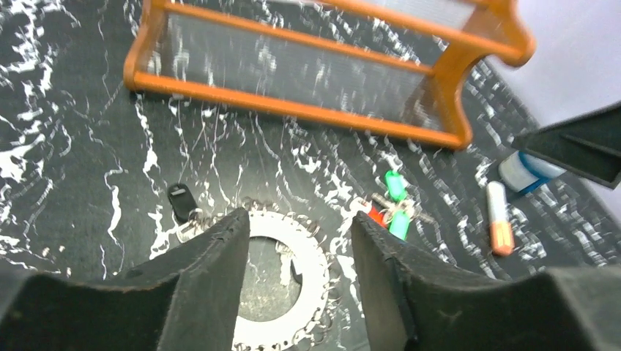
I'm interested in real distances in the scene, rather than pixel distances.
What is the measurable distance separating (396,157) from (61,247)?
0.411 m

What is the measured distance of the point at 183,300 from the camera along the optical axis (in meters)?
0.071

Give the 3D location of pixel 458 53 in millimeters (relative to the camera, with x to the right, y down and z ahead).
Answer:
(255, -209, 522)

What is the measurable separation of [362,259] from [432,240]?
1.038ft

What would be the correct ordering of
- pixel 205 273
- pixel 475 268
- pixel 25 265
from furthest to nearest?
pixel 475 268, pixel 25 265, pixel 205 273

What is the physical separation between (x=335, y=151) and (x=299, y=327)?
0.765 ft

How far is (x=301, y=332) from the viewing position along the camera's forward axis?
302 millimetres

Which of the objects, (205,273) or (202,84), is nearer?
(205,273)

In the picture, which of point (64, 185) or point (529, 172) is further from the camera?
point (529, 172)

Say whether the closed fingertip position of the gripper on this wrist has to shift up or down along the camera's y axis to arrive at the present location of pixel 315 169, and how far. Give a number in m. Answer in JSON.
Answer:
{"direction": "up", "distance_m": 0.030}

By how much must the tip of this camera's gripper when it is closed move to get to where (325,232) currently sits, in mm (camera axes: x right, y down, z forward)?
(26, 44, 219)

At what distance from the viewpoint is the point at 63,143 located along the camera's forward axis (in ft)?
1.095

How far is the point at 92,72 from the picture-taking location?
39.3 centimetres

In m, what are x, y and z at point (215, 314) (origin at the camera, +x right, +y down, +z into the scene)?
(-0.027, 0.041, 0.096)

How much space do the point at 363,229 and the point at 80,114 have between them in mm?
376

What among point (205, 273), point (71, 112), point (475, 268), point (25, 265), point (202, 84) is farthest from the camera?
point (202, 84)

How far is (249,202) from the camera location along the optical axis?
1.181 ft

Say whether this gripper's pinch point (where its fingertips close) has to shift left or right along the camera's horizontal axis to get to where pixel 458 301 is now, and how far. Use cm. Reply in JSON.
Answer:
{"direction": "right", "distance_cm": 2.6}

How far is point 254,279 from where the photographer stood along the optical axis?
12.46 inches

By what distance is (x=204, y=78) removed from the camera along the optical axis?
1.448 feet

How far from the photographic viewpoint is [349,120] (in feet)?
1.463

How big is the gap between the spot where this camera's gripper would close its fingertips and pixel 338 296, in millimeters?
214

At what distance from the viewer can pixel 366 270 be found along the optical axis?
11.7cm

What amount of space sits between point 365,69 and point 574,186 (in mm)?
431

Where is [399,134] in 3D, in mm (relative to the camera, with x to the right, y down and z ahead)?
(139, -64, 466)

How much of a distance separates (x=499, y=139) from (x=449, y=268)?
0.591 m

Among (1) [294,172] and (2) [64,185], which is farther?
(1) [294,172]
